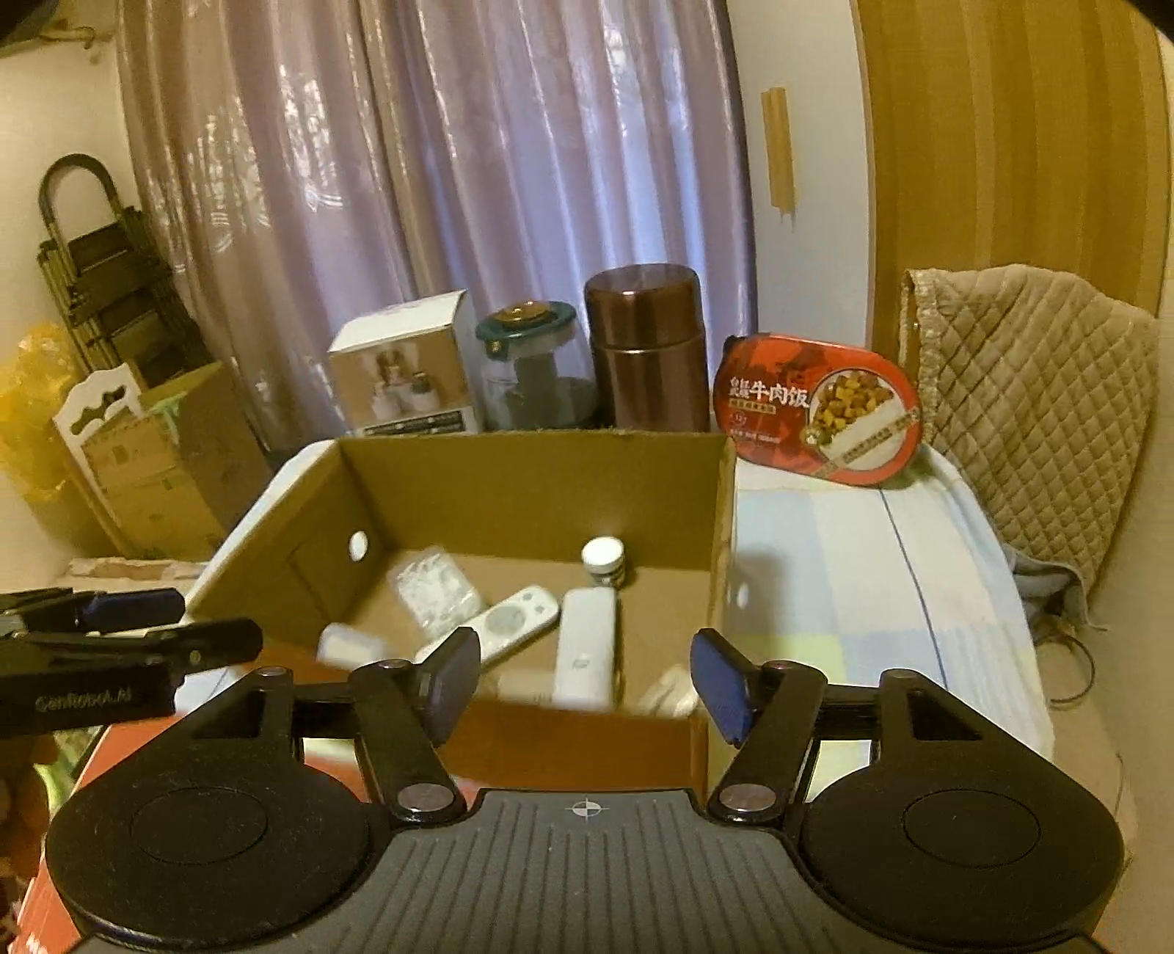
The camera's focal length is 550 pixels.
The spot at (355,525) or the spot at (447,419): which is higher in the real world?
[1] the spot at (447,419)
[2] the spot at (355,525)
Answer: 1
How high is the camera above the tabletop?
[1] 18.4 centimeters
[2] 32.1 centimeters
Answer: 2
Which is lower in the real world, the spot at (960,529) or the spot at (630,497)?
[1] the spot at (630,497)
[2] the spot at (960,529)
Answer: 2
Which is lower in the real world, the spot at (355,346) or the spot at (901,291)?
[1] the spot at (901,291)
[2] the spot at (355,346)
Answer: 1
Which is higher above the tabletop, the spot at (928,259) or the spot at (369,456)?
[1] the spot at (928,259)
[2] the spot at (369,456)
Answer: 1
